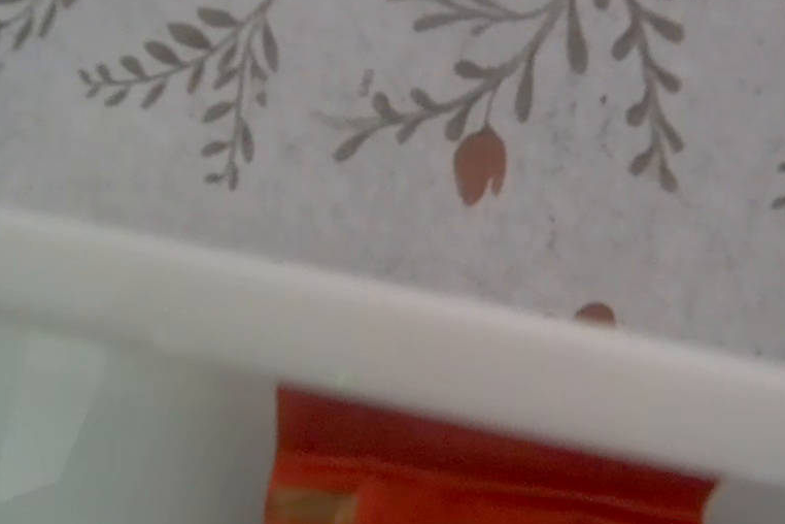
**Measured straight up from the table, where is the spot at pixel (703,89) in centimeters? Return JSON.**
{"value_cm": 0.0}

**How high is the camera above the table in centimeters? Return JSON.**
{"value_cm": 10.4}

